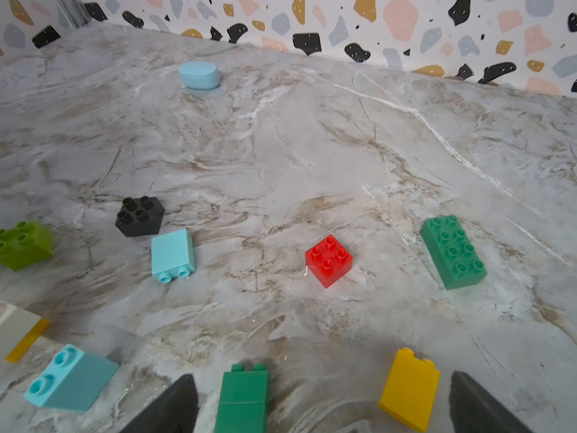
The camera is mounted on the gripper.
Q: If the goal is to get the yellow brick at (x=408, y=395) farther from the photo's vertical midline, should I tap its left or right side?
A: Left
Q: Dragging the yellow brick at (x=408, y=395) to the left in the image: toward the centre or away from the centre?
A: Toward the centre
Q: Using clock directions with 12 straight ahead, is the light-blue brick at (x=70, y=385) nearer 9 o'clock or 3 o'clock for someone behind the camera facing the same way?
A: 9 o'clock
